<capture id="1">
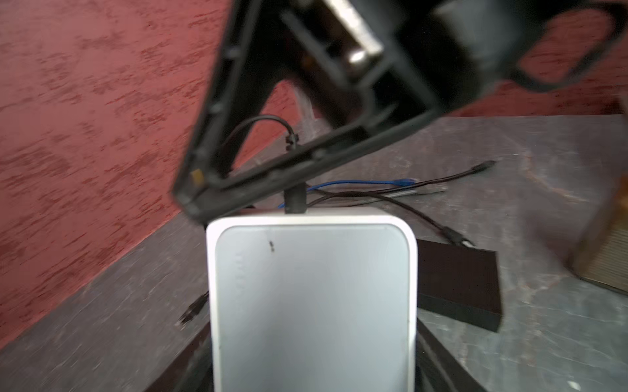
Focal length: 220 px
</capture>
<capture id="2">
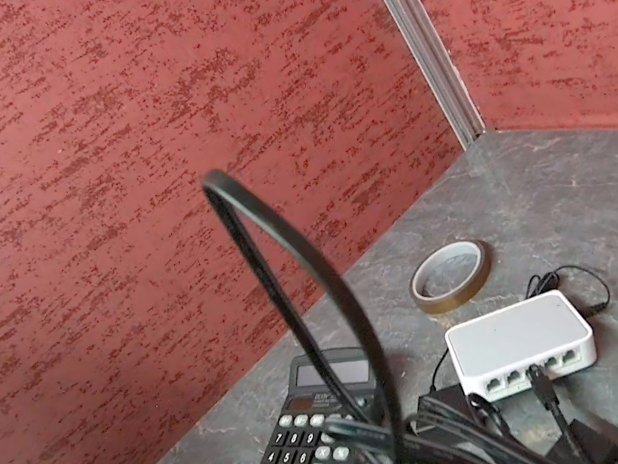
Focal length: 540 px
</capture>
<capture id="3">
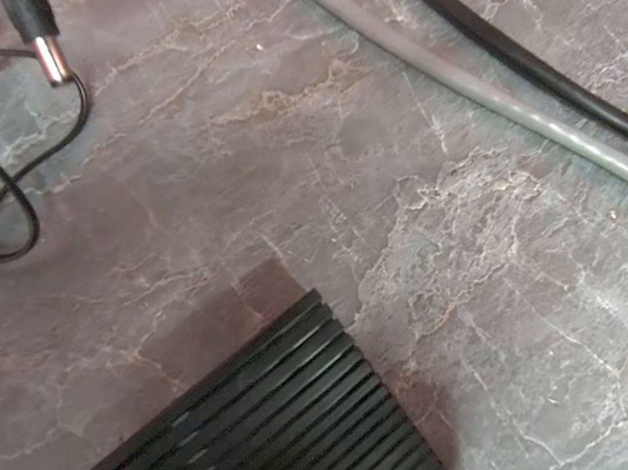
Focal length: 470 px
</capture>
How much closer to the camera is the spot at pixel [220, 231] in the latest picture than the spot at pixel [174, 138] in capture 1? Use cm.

37.4 cm

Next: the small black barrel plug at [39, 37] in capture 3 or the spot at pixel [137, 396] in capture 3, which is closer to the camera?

the small black barrel plug at [39, 37] in capture 3

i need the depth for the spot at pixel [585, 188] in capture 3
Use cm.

approx. 14.9 cm

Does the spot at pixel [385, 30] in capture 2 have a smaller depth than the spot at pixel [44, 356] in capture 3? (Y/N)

N

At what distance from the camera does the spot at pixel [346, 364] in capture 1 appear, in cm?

approx. 7.6 cm

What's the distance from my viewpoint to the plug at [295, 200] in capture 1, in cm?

approx. 8.2 cm

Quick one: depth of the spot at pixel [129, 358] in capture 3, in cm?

approx. 13.3 cm

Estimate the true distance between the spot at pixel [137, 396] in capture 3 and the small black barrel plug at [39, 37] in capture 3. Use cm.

approx. 8.5 cm

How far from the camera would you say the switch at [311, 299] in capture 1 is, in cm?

approx. 7.5 cm

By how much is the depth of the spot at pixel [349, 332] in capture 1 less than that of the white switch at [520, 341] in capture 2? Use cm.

32.9 cm

